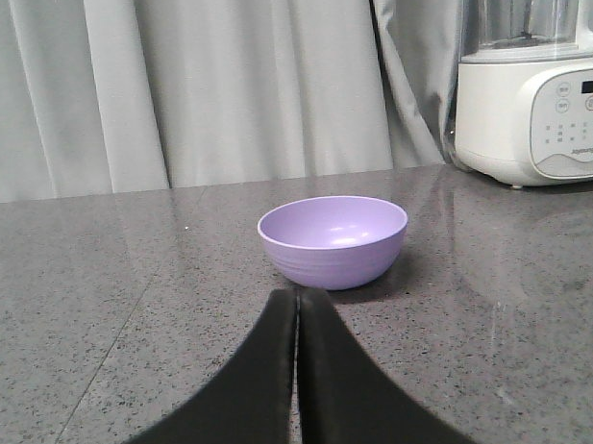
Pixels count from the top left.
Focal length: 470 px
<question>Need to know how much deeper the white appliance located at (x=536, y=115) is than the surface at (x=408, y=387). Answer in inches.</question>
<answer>Roughly 10.7 inches farther from the camera.</answer>
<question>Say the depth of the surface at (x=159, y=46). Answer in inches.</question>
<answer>29.1 inches from the camera.</answer>
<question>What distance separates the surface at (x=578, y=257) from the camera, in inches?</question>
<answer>About 17.2 inches.</answer>
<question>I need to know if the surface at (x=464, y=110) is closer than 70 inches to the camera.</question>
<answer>Yes</answer>
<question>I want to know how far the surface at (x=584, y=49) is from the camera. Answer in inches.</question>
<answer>Somewhere near 22.3 inches.</answer>
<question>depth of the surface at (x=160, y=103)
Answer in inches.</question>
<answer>Maybe 30.1 inches.</answer>
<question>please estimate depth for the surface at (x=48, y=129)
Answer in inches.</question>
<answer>It's about 29.9 inches away.</answer>
